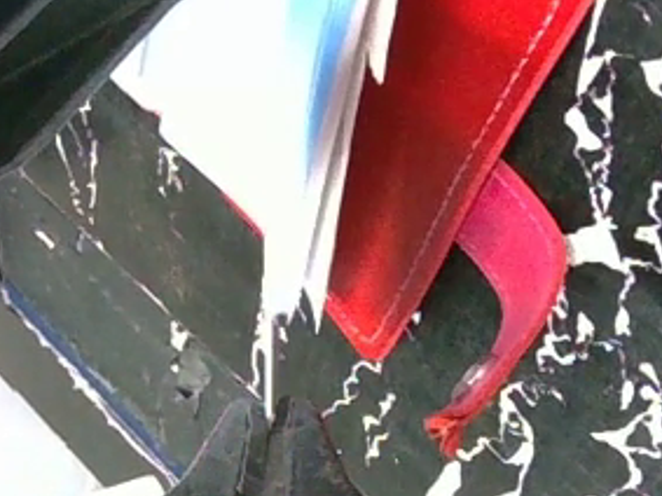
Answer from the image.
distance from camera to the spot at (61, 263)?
0.352 meters
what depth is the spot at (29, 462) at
0.465 meters
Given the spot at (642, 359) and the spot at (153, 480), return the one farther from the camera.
the spot at (153, 480)
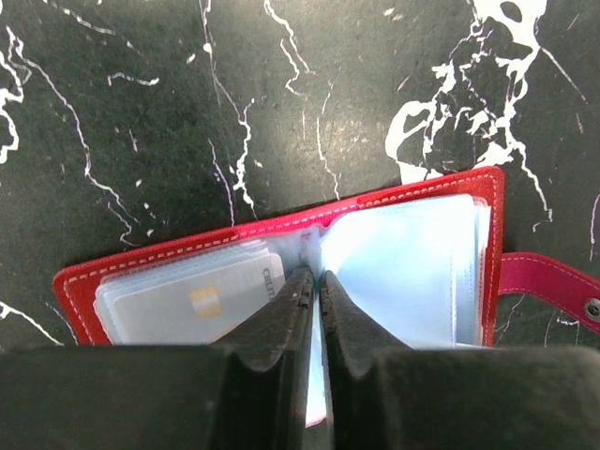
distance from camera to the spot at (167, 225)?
0.133 meters
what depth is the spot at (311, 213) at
0.140 meters
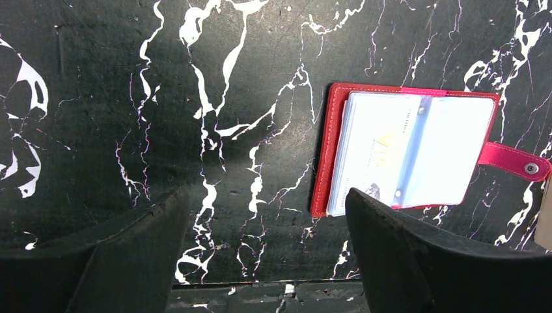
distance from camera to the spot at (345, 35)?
0.182 meters
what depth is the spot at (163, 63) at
0.159 meters
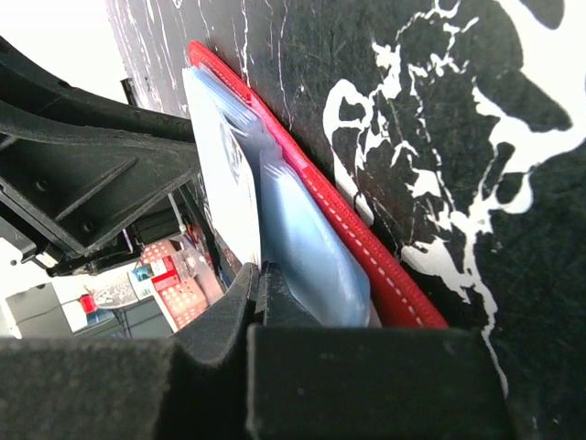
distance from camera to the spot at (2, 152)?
0.173 meters
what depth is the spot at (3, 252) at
0.392 meters
